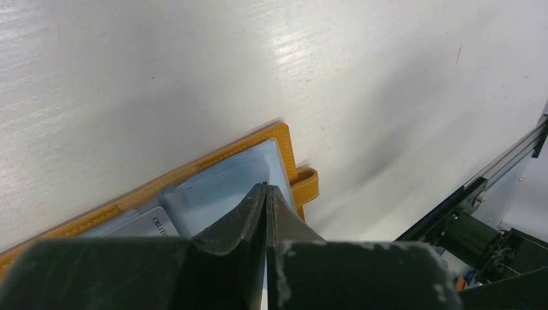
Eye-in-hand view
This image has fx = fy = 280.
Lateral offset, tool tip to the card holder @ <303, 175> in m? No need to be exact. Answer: 0.02 m to the right
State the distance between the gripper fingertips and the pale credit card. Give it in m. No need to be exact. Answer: 0.06 m
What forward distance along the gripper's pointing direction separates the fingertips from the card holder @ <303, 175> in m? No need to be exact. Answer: 0.03 m
